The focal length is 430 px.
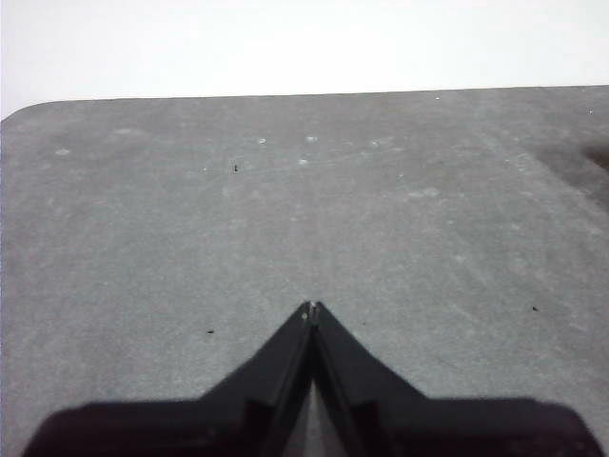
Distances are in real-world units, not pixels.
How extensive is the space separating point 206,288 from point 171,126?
0.359 metres

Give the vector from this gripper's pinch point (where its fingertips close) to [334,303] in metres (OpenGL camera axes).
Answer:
(0.016, -0.025, -0.168)

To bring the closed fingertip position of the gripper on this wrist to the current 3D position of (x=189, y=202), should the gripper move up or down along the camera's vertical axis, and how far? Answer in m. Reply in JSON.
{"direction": "up", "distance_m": 0.053}

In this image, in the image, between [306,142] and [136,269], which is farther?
[306,142]

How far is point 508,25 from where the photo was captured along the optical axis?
2.270 ft

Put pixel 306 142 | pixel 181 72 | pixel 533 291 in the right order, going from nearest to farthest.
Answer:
pixel 533 291 → pixel 306 142 → pixel 181 72

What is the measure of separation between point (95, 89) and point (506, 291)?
66.9cm

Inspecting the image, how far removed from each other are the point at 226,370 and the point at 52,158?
1.300 ft

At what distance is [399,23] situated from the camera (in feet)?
2.222

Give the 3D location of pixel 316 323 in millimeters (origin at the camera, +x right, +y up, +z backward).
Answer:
(1, -25, -114)

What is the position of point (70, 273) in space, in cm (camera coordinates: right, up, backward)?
(-18.2, -3.4, -32.8)

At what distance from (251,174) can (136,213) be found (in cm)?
12.8

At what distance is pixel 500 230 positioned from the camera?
0.378 m

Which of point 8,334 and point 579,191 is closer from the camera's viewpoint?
point 8,334

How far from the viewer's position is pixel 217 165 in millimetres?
493

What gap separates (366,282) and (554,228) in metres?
0.186

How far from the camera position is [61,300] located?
0.303m

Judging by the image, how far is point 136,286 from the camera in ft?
1.038

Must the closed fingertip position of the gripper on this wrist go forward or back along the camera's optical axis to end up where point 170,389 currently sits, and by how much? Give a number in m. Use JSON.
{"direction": "forward", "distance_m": 0.109}

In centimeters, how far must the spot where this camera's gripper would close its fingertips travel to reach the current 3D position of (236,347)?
15.0

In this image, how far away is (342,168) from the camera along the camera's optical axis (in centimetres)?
48.4

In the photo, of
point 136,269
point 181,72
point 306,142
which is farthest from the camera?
point 181,72

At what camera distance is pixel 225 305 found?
0.983ft

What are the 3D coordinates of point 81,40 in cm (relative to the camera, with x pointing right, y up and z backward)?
(-34.5, 28.3, -65.0)

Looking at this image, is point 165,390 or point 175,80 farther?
point 175,80

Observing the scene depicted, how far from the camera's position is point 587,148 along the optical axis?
527 millimetres

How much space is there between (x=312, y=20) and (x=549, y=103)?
0.388m
